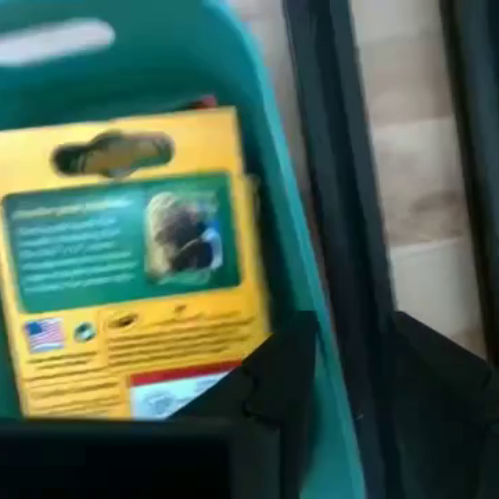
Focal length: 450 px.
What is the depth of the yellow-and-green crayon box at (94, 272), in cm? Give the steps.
True span ≈ 6.5 cm
Opposite edges: (0, 284), (258, 252)
Apparent span = √((258 - 0)² + (284 - 252)²) = 260 px
Distance from the camera = focal length × true span / apparent span = 450 × 6.5 / 260 = 11.2 cm
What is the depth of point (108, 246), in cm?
11.5
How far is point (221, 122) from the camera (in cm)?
11.5
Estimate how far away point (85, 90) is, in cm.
14.3
